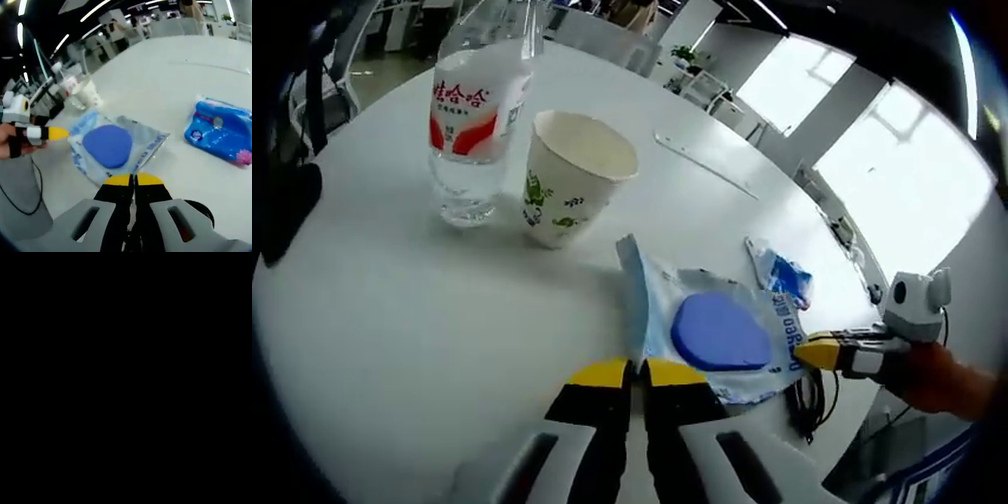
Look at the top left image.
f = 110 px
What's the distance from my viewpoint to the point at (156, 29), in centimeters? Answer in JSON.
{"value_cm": 206.4}
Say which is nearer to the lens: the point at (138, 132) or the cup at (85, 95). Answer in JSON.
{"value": "point at (138, 132)"}
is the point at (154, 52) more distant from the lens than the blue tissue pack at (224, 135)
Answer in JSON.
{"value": true}
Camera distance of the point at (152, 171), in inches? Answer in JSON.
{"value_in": 5.8}
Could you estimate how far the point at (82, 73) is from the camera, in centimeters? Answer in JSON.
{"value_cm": 157.6}
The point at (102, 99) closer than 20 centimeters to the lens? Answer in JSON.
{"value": false}
